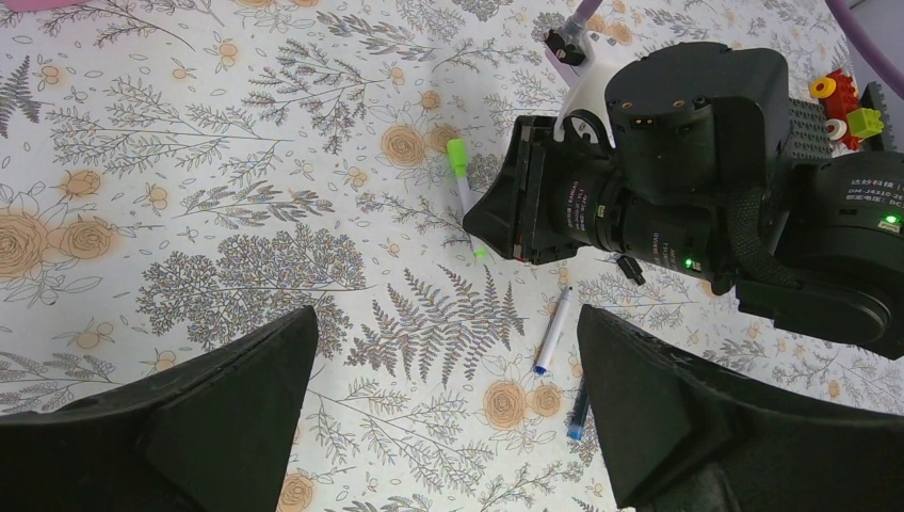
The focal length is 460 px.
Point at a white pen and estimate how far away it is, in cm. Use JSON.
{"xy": [553, 335], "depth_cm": 40.8}
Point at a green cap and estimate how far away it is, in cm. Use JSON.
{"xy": [456, 149], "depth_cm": 40.6}
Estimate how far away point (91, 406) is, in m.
0.072
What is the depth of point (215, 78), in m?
0.356
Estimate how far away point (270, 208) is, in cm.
35.0
